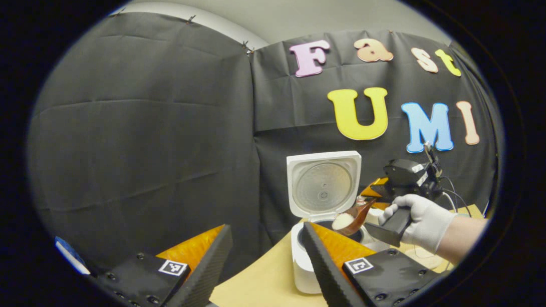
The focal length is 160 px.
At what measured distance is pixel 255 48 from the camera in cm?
121.5

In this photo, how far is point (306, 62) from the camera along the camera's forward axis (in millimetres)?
958

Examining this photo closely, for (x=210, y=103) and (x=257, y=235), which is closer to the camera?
(x=210, y=103)

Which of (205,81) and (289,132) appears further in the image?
(289,132)

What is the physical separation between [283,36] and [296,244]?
138.25 inches

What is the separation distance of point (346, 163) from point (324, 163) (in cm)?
7.9

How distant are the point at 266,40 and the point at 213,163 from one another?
3.235 meters

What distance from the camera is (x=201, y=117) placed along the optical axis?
2.529ft

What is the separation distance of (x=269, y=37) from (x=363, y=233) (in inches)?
141.92

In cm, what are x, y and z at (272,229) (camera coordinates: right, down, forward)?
(0.1, 66.1, 109.7)

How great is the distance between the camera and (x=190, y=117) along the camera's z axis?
0.716m

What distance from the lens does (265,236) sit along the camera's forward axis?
107.7 centimetres

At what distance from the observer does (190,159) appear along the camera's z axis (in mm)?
701

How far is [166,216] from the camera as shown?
21.74 inches

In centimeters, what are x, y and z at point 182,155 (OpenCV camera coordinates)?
(-42.7, 0.9, 67.0)

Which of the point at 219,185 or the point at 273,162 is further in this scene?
the point at 273,162

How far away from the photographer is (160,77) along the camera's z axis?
1.825 ft
